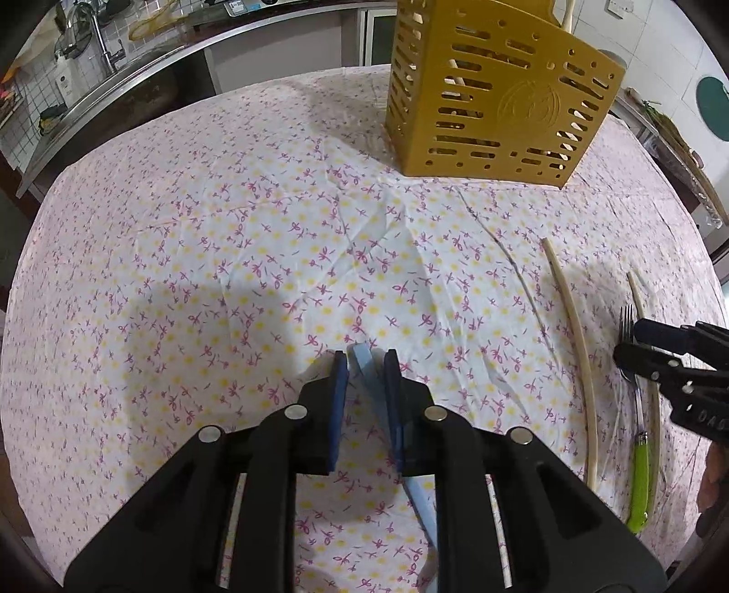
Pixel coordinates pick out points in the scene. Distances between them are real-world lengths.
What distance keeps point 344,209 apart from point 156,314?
0.416ft

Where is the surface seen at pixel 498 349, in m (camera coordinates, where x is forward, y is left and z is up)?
(0.131, -0.069, -0.030)

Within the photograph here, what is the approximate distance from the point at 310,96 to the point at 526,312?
25.8 cm

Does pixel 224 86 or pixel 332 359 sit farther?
pixel 224 86

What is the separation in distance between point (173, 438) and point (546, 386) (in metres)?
0.195

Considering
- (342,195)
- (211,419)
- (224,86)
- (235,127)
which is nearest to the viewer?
(211,419)

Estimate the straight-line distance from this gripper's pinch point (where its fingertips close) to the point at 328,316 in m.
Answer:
0.029

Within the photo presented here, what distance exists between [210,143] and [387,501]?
0.276 m

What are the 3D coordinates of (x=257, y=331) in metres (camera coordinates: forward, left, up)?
(0.130, 0.052, -0.020)

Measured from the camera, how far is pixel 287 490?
48mm

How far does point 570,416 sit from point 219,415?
0.184m

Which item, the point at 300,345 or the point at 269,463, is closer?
the point at 269,463

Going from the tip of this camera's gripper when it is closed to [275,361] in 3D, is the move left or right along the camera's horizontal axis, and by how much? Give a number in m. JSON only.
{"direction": "left", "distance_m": 0.041}

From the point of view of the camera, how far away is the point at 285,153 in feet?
0.590

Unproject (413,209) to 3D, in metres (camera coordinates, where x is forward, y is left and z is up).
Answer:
(0.164, -0.030, 0.049)

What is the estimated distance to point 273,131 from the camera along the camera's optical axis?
0.193 metres

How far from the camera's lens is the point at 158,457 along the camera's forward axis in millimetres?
96

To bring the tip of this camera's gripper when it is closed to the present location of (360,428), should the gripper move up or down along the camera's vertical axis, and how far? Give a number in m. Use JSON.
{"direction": "down", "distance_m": 0.026}

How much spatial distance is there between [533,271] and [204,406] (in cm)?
19.8

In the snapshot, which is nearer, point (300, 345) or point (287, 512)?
point (287, 512)

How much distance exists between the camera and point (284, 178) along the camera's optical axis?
0.556ft

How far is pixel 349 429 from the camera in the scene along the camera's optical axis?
114 mm

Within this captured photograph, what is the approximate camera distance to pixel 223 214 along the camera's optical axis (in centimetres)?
15.6

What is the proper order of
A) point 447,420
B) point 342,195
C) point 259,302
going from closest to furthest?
point 447,420 < point 259,302 < point 342,195

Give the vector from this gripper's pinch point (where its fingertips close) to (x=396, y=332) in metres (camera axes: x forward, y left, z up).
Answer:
(0.003, -0.016, 0.015)

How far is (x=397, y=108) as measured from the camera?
0.546 ft

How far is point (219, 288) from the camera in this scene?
13.7 cm
